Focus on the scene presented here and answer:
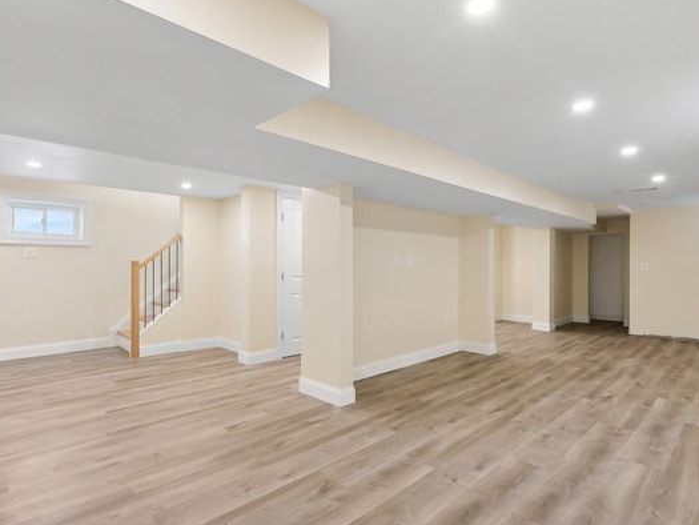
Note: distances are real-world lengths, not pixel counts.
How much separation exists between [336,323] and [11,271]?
4.70 metres

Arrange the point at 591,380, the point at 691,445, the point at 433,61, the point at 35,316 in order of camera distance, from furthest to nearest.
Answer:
1. the point at 35,316
2. the point at 591,380
3. the point at 691,445
4. the point at 433,61

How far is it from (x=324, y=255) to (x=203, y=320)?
3.14 m

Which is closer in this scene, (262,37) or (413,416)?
(262,37)

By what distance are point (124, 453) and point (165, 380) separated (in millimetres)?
1736

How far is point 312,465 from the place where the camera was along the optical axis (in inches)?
101

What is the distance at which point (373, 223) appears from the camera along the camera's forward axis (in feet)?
15.2

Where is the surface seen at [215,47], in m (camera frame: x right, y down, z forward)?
(-0.49, -0.78, 1.39)

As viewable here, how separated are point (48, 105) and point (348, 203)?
2391 millimetres

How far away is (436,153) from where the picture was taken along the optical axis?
3.53m

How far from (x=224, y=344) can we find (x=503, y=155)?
15.7 ft

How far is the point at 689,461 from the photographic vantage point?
2.60 metres

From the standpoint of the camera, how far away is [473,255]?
5972 millimetres

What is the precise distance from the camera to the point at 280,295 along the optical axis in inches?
217

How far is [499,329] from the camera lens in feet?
26.6

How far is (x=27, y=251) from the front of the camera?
533 centimetres

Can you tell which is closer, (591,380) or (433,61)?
(433,61)

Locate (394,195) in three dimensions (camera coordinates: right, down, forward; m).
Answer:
(0.51, -0.75, 4.24)

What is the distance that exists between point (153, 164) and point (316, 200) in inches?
65.5

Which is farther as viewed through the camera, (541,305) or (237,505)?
(541,305)

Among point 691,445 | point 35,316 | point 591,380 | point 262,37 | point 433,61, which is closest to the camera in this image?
point 262,37

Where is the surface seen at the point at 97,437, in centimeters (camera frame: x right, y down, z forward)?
(-191, 133, 295)

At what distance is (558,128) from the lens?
3055 millimetres
